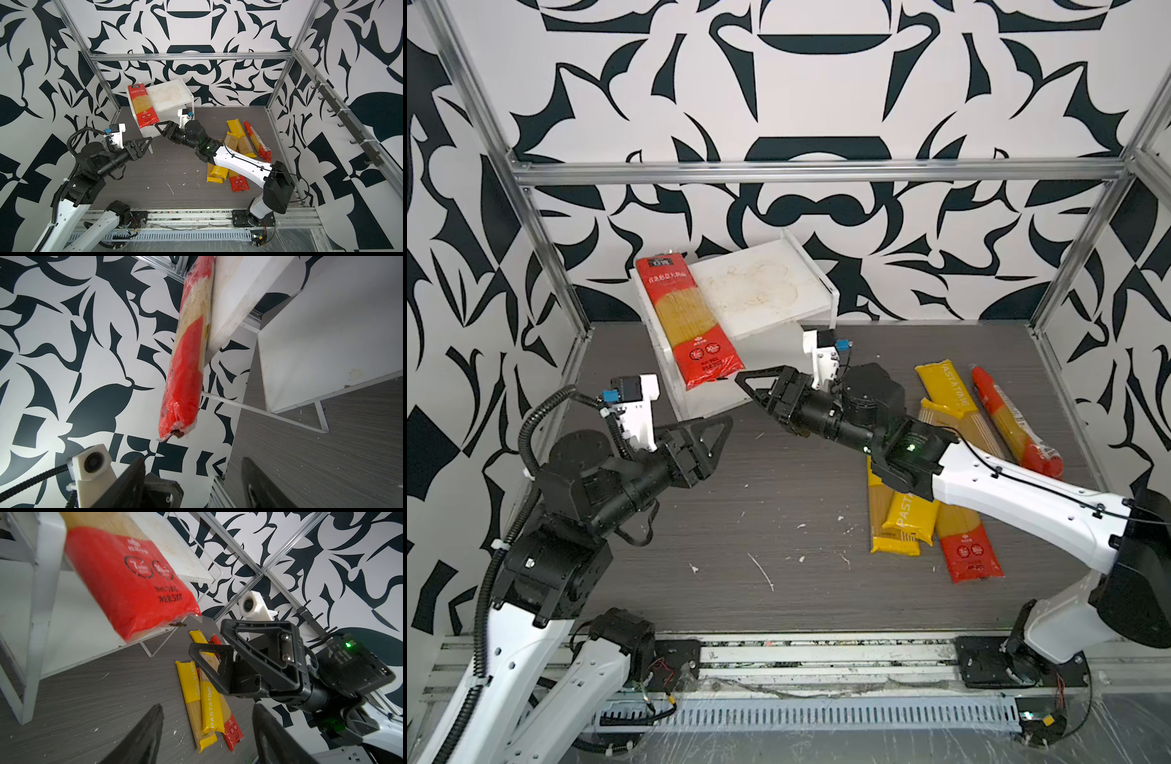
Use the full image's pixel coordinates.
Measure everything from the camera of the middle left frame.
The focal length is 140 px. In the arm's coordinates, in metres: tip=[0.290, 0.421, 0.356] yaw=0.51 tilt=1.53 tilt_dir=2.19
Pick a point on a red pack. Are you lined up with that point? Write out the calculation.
Red pack: at (185, 378)
Spot straight below the gripper: (363, 504)
Error right in the image: about 0.030 m (as if seen from straight overhead; perspective puts the point's pixel left of the landing spot)
Error up in the image: about 0.049 m
Image right, in the arm's axes = (cos(yaw), sin(yaw)) = (cos(0.51), sin(0.51)) = (0.873, 0.488)
Image up, in the arm's axes = (-sin(yaw), cos(yaw)) = (-0.488, 0.873)
Move = error right * image right + error up * image up = 0.030 * (0.873, 0.488) + 0.049 * (-0.488, 0.873) = (0.002, 0.057) m
Goal = tip + move = (0.290, 0.421) + (0.002, 0.057) = (0.292, 0.478) m
Distance to move = sqrt(0.002^2 + 0.057^2) = 0.057 m
Lined up (within 0.02 m)? 0.057 >= 0.02, so no
